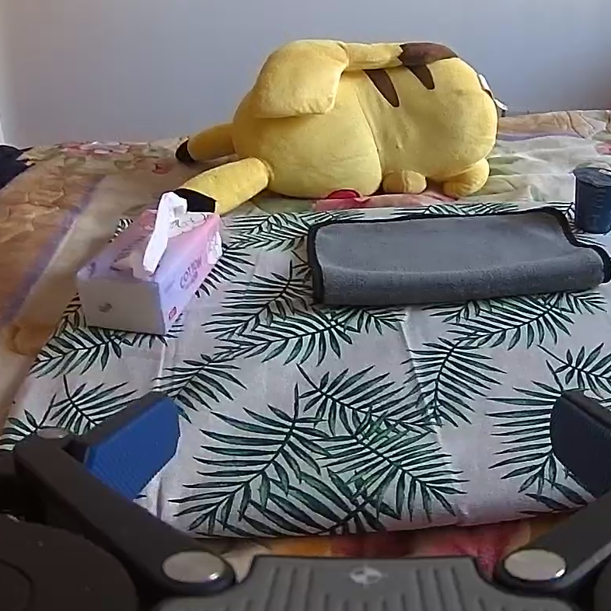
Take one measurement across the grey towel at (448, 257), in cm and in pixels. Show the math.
Real size ≈ 29.2 cm
Opposite edges: (311, 265), (600, 249)
Apparent size = √((600 - 311)² + (265 - 249)²) = 289 px
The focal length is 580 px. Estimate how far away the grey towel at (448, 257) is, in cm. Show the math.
Depth = focal length · real size / apparent size = 580 · 29.2 / 289 = 58.6 cm
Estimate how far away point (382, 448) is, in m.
0.359
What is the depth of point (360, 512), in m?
0.310
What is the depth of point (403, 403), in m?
0.405
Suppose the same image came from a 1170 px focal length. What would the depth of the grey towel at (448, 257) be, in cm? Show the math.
Depth = focal length · real size / apparent size = 1170 · 29.2 / 289 = 118.2 cm
